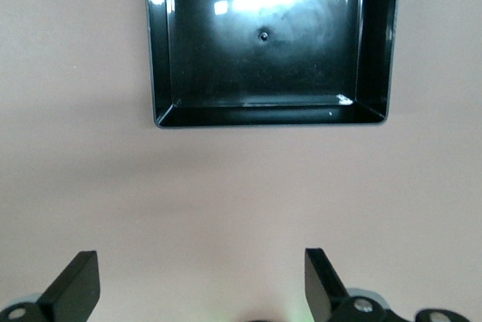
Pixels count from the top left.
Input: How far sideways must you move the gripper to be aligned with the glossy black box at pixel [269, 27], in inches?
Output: 3.3 inches to the right
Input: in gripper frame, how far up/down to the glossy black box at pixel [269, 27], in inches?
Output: 6.7 inches up
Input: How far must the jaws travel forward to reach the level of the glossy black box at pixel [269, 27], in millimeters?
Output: 403 millimeters
